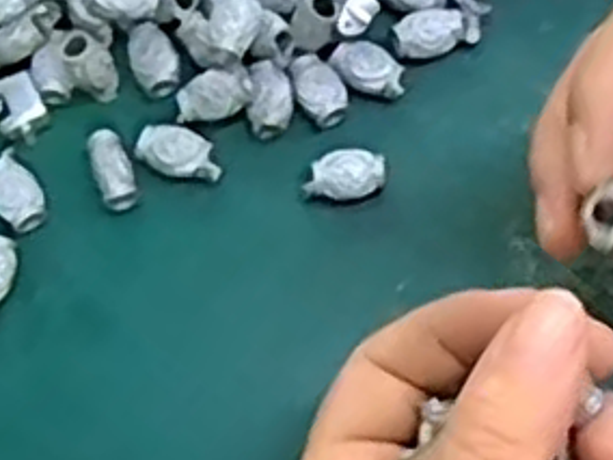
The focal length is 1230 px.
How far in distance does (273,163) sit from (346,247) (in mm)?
30

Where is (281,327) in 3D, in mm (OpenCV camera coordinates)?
(-6, 25, 310)

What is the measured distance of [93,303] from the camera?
0.311 meters

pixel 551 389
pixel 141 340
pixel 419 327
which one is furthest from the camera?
pixel 141 340

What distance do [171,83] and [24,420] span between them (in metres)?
0.094

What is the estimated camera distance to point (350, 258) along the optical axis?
0.317 m

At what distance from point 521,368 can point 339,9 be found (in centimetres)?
13.6

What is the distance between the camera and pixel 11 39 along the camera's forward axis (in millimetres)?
323

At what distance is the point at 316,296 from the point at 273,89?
55 millimetres

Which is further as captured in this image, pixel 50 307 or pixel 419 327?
pixel 50 307

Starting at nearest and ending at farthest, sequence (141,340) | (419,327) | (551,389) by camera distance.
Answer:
(551,389) → (419,327) → (141,340)

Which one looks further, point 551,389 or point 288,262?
point 288,262

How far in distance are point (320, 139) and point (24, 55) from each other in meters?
0.080

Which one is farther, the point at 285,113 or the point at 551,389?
the point at 285,113

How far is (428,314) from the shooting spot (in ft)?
0.834

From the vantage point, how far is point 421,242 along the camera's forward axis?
318 millimetres

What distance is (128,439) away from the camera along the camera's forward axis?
303 mm

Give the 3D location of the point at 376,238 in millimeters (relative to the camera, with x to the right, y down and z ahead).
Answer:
(18, 2, 318)

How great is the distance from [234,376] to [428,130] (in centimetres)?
8.3

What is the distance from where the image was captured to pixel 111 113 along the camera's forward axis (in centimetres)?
32.6

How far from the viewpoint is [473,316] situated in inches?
9.88

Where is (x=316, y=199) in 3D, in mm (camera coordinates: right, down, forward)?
(3, -8, 319)

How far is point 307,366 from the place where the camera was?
0.308 meters
